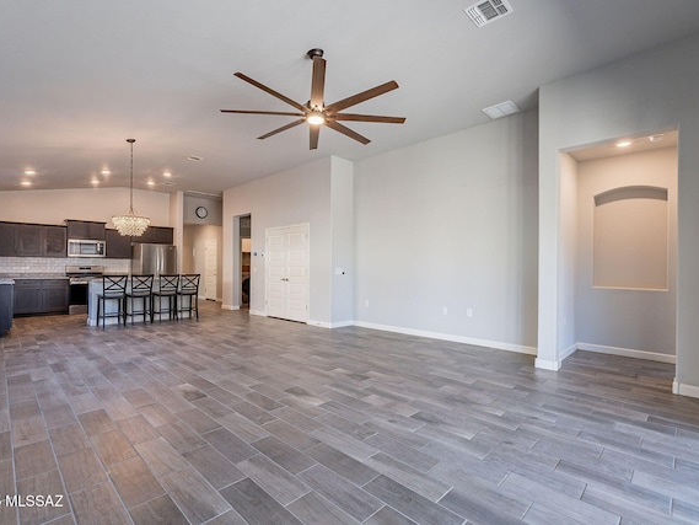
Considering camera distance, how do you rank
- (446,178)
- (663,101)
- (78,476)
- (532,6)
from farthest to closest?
(446,178), (663,101), (532,6), (78,476)

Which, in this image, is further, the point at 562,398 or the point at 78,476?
the point at 562,398

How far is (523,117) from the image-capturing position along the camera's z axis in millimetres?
4869

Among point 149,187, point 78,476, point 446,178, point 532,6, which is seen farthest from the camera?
point 149,187

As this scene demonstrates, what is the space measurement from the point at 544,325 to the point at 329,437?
2.98m

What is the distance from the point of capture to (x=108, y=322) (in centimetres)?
722

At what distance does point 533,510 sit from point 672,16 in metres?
3.95

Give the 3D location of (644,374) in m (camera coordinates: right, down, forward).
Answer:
(3.33, 1.26, 4.03)

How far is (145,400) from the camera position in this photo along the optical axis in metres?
3.15

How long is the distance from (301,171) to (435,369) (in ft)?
16.3

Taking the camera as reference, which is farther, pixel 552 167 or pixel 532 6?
pixel 552 167

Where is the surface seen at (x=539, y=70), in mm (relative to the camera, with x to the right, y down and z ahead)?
(2032, -2046, 3808)

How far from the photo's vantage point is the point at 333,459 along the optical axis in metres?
2.22

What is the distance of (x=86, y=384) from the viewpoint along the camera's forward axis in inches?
140

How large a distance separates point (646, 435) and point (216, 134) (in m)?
5.95

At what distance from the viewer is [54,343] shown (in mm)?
5349

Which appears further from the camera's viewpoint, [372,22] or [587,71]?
[587,71]

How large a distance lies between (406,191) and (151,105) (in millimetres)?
3999

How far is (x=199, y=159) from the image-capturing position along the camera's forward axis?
672cm

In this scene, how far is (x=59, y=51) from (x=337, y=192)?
4.47 m

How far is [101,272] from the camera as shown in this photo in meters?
9.26

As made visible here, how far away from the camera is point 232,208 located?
9.45 metres

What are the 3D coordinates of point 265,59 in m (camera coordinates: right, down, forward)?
(-0.81, -1.96, 3.44)
